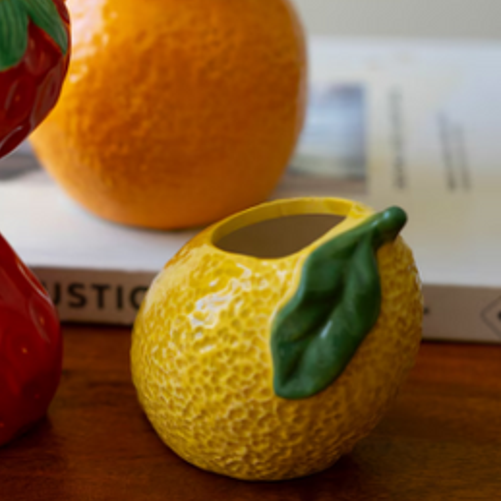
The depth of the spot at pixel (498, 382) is 21 inches.
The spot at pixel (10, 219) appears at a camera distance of 24 inches.
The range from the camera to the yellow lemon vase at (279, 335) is 18 inches.
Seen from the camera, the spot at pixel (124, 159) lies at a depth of 23 inches.
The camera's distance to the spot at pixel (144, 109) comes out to 23 inches.
